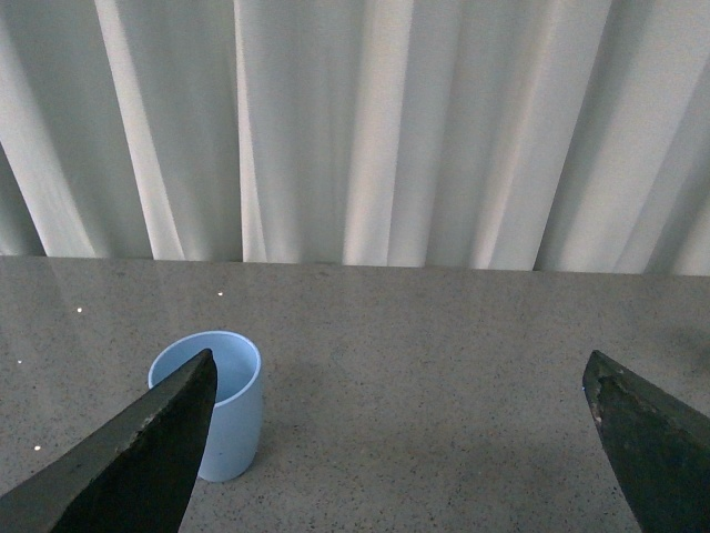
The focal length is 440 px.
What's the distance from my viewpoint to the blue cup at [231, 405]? 29.9 cm.
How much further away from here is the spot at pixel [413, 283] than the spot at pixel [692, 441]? 54.8 cm.
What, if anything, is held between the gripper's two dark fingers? Nothing
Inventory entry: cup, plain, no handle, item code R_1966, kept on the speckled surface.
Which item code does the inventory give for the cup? The inventory gives the cup's item code as R_1966.
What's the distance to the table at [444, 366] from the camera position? 47.7 cm.
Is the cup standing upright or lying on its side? Standing upright
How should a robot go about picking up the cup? Grip it gently by its sides and keep it upright while lifting.
